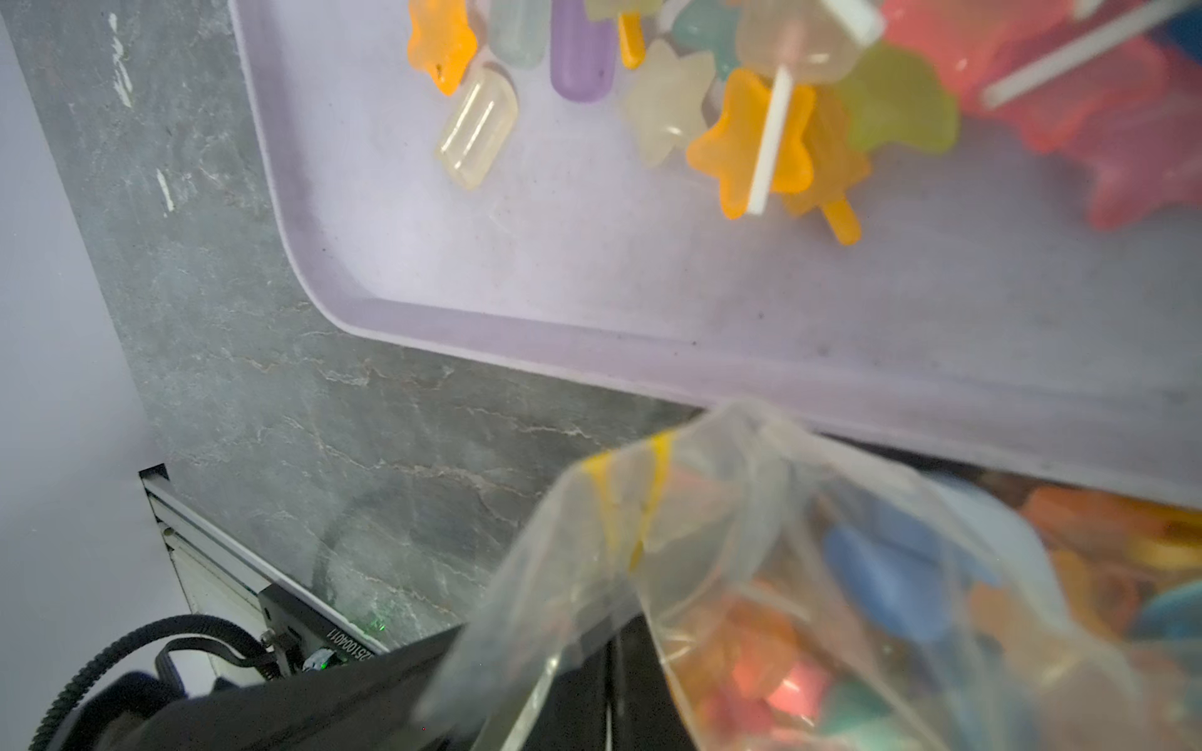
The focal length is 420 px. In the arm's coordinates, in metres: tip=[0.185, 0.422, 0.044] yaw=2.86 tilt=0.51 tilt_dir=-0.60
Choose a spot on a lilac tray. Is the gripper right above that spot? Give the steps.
Lilac tray: pixel (995, 337)
Where the gripper would land: (656, 523)
Error right in the image ~ 0.062 m
Error up in the image ~ 0.060 m
Image right, in the arm's axes = (cos(yaw), sin(yaw)) = (cos(2.86), sin(2.86)) = (-0.961, 0.278)
Image up, in the arm's axes = (-sin(yaw), cos(yaw)) = (-0.278, -0.961)
Move = error right * image right + error up * image up = 0.062 * (-0.961, 0.278) + 0.060 * (-0.278, -0.961) = (-0.076, -0.040) m
Target = tip + move = (0.185, 0.422) + (-0.076, -0.040) = (0.109, 0.382) m
Distance to move = sqrt((-0.076)**2 + (-0.040)**2) = 0.086 m
Lined up (within 0.02 m)? 0.086 >= 0.02, so no
